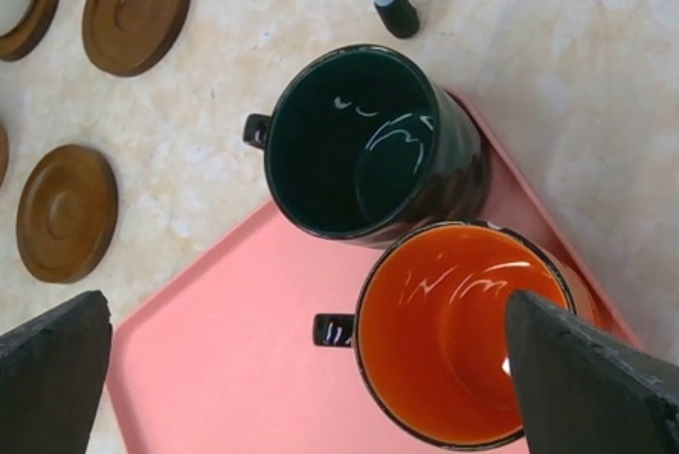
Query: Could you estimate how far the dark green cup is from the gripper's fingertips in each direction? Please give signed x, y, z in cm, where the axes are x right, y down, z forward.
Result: 2.9, -6.1, 21.8
